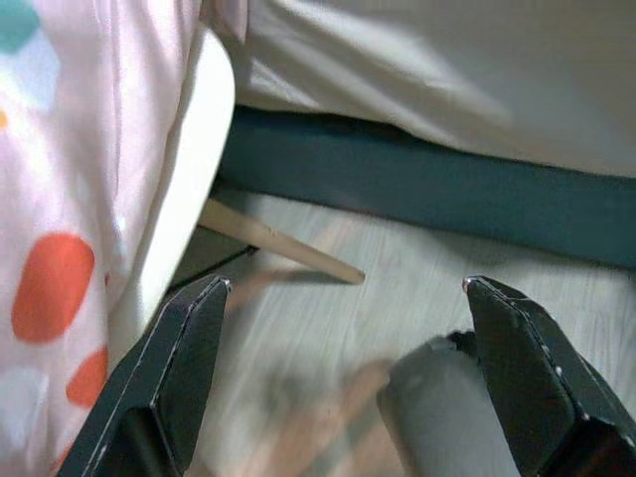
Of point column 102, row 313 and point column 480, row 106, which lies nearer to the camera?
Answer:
point column 102, row 313
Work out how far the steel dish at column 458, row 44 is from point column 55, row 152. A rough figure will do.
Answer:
No steel dish in view, so I can't say.
